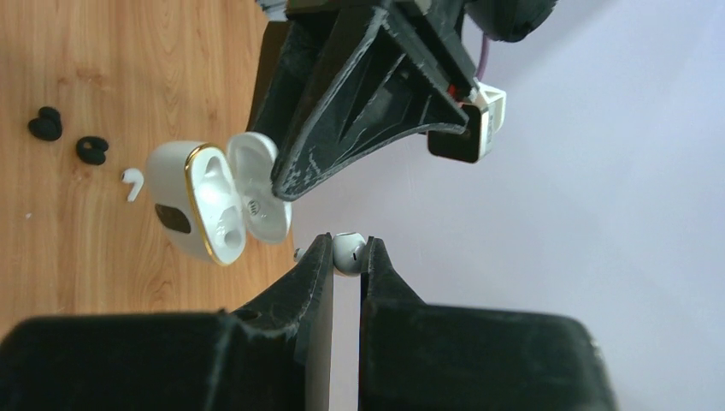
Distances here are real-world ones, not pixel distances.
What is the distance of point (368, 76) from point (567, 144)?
58.6cm

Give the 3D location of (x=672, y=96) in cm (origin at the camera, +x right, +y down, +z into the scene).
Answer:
(51.5, -17.6, 59.6)

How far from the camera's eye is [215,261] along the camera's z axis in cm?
15.0

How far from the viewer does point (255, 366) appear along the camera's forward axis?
1.85 inches

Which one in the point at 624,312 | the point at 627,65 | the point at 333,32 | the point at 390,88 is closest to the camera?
the point at 333,32

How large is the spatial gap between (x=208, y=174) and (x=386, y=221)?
0.550 m

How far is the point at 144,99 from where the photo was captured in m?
0.386

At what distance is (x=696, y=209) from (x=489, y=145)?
1.786 ft

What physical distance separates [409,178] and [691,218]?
1.469ft

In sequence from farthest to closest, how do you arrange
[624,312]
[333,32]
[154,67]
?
1. [624,312]
2. [154,67]
3. [333,32]

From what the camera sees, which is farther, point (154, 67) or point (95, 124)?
point (154, 67)

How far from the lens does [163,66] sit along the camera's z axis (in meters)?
0.421

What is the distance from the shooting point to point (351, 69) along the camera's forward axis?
140mm

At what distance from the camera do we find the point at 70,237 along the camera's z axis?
0.288 meters

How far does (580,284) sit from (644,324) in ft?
0.345

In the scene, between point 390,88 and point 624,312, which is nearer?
point 390,88

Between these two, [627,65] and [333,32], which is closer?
[333,32]

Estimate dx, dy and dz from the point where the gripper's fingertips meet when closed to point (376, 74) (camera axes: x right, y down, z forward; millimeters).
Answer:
(14, -73, 8)

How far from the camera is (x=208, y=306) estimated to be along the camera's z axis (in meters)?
0.438

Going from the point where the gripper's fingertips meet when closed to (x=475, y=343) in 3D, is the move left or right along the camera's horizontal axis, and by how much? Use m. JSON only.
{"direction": "right", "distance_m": 0.016}

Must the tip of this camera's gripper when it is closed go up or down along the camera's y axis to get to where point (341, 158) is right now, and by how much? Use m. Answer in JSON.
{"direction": "up", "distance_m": 0.038}

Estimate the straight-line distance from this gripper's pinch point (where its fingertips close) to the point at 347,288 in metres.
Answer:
0.545

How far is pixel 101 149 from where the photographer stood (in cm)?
31.5

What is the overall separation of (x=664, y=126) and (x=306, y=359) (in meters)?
0.749

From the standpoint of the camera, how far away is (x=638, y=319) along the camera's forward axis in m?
0.566

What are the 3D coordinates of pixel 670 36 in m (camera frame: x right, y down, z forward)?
(0.522, -0.279, 0.608)

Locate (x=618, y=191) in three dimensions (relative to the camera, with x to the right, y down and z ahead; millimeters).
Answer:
(427, -20, 597)
